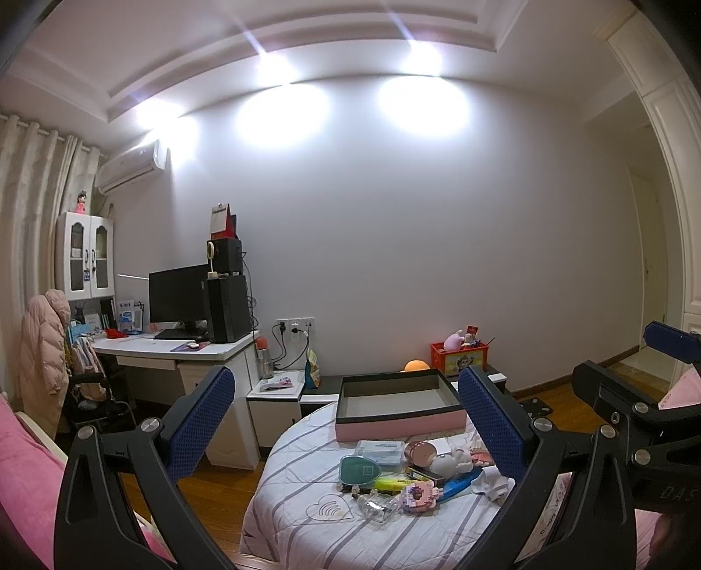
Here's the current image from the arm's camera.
1. which is deeper the spot at [327, 199] or the spot at [229, 320]
The spot at [327, 199].
2. closest to cam between the spot at [379, 106] and the spot at [144, 354]?
The spot at [144, 354].
3. Estimate depth: the spot at [568, 213]. (in m)
Around 1.58 m.
4. From where this photo was taken, how far away is the spot at [425, 77] in m?
Around 1.58 m.
